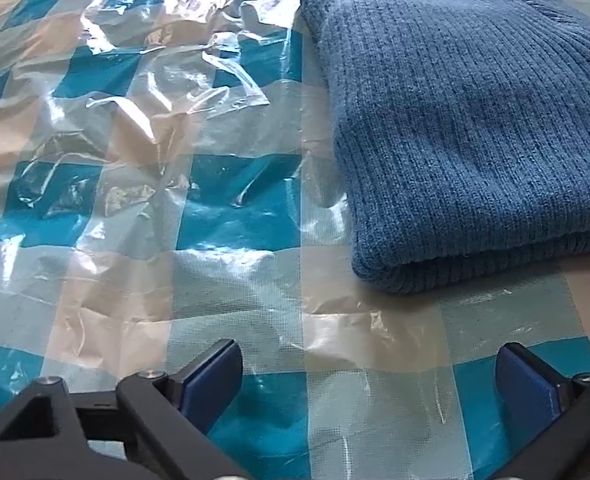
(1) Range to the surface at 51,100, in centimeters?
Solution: 26.9
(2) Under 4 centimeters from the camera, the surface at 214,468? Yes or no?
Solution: no
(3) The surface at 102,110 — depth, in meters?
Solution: 0.262
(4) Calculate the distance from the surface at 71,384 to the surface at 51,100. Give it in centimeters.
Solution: 19.0
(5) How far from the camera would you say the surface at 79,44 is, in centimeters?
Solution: 30.5
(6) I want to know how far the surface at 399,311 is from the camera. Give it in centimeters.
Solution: 18.2
